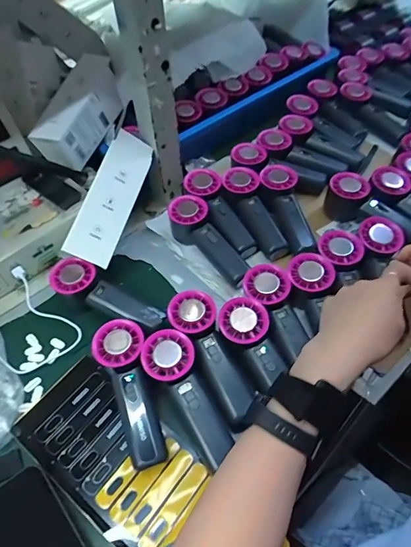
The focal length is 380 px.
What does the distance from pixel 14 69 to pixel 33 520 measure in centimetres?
60.5

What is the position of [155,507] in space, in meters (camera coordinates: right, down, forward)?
(-0.050, 0.234, 0.376)

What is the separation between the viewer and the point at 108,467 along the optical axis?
1.285ft

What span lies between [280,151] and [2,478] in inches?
23.11

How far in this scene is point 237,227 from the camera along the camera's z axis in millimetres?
551

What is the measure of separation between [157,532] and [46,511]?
0.405ft

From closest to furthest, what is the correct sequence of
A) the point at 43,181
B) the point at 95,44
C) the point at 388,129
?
the point at 43,181 < the point at 95,44 < the point at 388,129

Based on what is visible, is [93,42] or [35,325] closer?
[35,325]

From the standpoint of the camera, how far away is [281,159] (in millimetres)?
629

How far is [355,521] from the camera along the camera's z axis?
44.0cm

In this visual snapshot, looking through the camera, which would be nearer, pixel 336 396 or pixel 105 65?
pixel 336 396

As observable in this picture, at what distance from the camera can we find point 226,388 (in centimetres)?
41.0

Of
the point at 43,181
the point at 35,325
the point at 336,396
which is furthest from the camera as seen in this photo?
the point at 43,181

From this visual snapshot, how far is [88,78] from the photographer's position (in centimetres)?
60.3

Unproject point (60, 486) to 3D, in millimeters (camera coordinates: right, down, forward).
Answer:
(-147, 216, 381)

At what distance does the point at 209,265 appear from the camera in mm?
539

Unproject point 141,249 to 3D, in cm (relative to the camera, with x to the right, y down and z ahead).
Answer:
(-9.6, -3.6, 56.8)

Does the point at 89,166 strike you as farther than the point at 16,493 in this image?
Yes

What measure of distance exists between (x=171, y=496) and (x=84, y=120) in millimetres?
523

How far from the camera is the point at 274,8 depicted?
0.826 meters

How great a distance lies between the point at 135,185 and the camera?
1.701 ft

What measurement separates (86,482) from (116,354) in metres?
0.130

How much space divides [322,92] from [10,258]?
65.0cm
